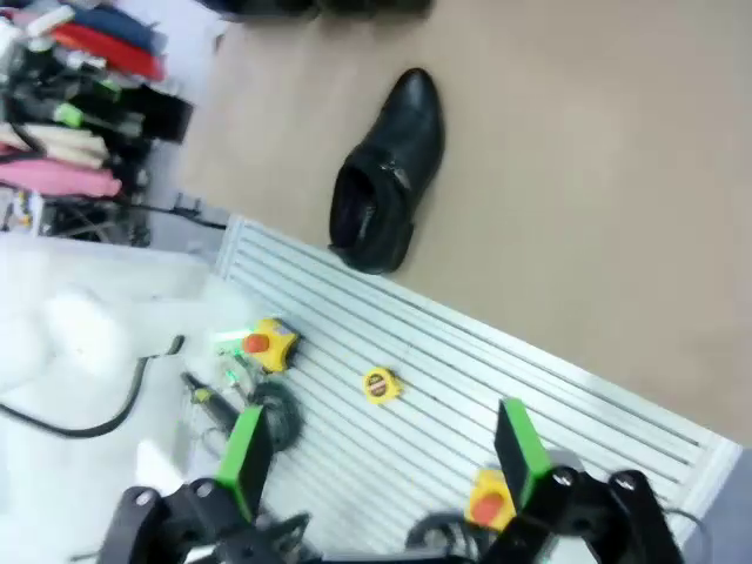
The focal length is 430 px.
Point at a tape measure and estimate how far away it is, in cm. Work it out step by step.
Location: (380, 384)
Endpoints: (373, 368), (390, 401)
Apparent size = sqrt((390 - 373)^2 + (401 - 368)^2) = 37 px
Real size: about 6.2 cm
Distance from the camera = focal length * real size / apparent size = 430 * 6.2 / 37 = 72.1 cm
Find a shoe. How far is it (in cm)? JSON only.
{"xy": [384, 176], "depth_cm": 46.1}
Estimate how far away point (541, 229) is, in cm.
44.5
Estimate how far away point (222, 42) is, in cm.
77.6
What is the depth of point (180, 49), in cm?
263.6
